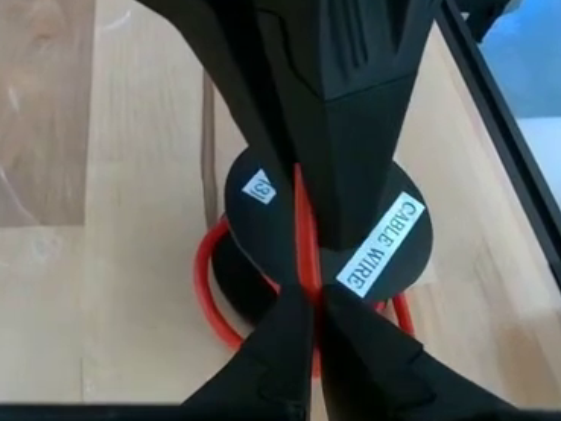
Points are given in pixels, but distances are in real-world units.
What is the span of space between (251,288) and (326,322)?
89 mm

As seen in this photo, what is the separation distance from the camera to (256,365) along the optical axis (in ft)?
0.217

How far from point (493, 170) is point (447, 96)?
0.046m

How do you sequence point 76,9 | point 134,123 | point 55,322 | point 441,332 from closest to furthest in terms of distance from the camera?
1. point 55,322
2. point 441,332
3. point 134,123
4. point 76,9

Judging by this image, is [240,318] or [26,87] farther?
[26,87]

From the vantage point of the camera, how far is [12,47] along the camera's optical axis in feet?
0.688

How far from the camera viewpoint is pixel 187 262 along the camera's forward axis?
0.174 meters

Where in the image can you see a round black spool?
(268,218)

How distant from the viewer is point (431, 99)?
24.7 cm

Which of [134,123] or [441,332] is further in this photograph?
[134,123]

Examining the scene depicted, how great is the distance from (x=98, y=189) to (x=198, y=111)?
0.057m

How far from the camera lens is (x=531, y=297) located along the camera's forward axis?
7.76 inches

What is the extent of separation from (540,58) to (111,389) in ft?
5.923

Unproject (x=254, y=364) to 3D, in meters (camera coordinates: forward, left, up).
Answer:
(0.067, 0.004, -0.021)

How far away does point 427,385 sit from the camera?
6.2 centimetres

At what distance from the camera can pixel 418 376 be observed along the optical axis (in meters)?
0.064

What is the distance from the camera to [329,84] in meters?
0.087

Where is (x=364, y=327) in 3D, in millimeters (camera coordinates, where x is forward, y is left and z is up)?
(79, -13, -19)
